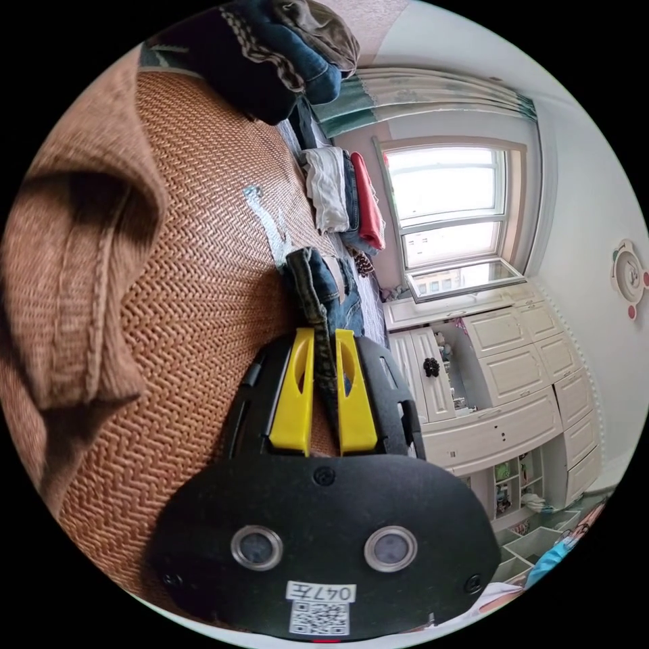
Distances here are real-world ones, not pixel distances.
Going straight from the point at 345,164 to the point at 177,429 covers 1.07 meters.
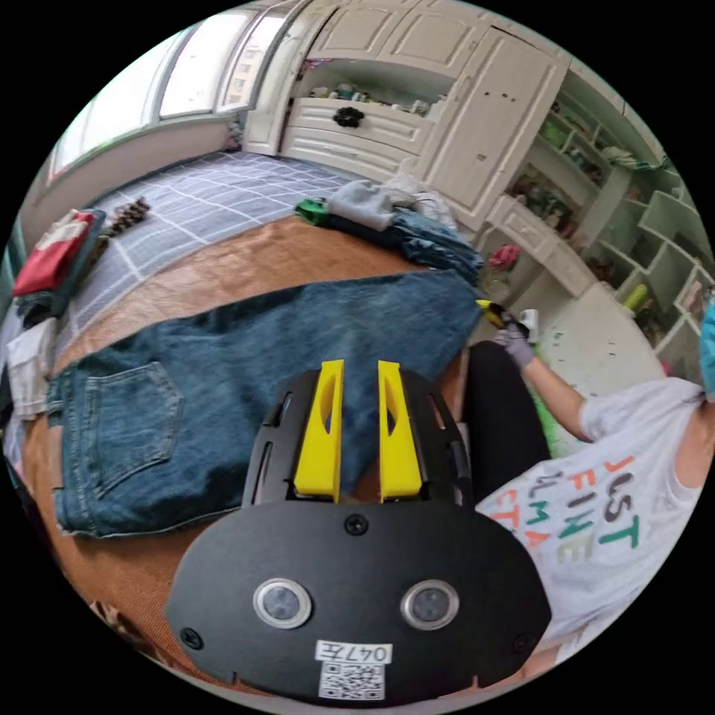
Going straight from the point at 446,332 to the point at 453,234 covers 0.81 meters.
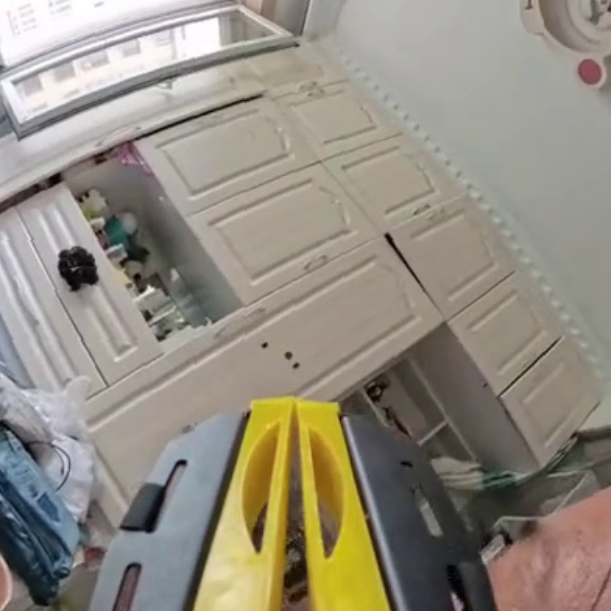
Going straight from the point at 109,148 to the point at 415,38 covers 2.44 meters.
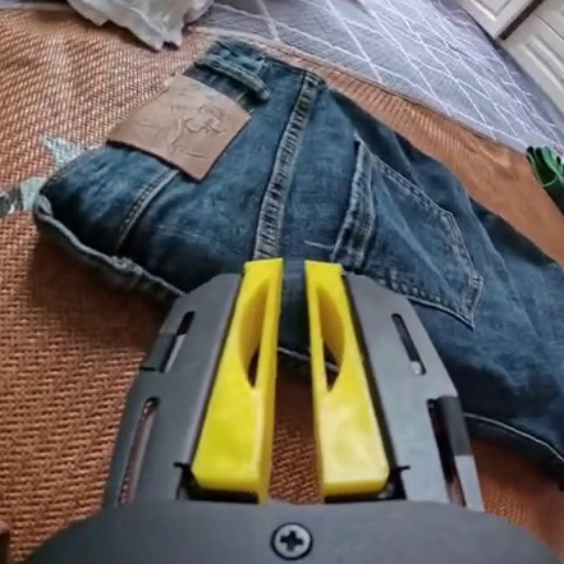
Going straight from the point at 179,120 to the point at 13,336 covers 0.21 meters.
